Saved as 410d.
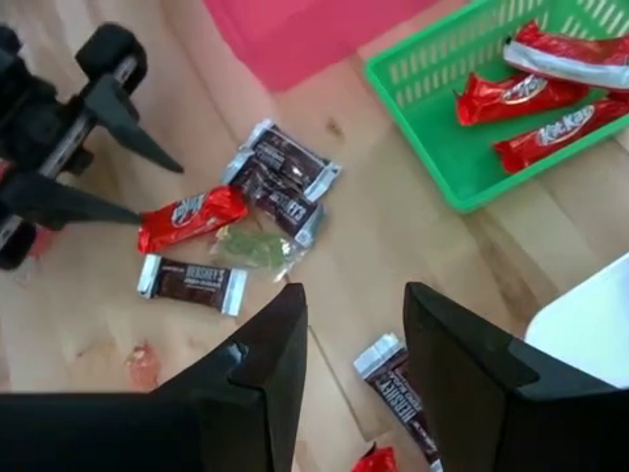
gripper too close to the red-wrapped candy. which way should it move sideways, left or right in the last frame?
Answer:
Left
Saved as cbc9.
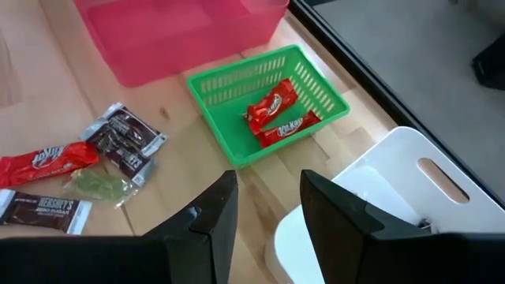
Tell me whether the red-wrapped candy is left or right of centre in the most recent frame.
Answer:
Left
